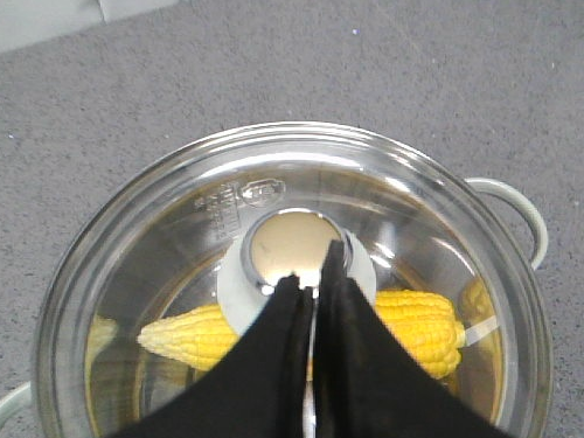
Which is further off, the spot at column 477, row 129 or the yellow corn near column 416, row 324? The spot at column 477, row 129.
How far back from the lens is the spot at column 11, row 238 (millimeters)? 474 millimeters.
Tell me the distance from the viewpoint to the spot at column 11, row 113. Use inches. 21.6 inches.
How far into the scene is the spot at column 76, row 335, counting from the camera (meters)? 0.279 meters.
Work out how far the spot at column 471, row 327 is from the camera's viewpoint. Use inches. 12.2 inches.
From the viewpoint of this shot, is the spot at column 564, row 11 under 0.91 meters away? Yes.
